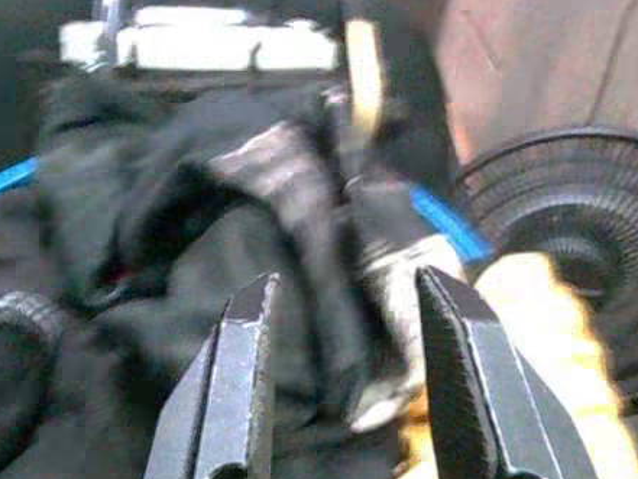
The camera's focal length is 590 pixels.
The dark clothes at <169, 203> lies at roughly 0.239 meters from the camera.
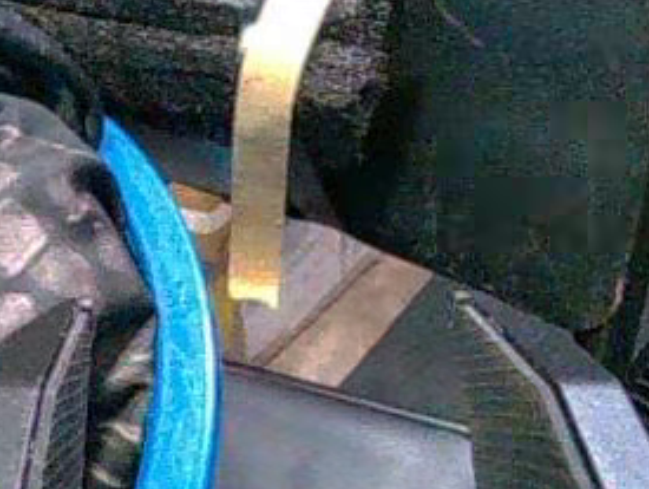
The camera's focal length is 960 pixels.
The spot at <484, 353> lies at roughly 0.108 meters from the camera.
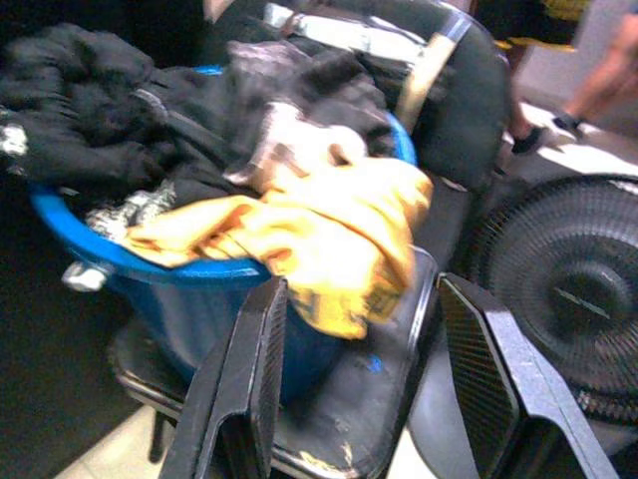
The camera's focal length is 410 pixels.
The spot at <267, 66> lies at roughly 0.288 meters from the camera.
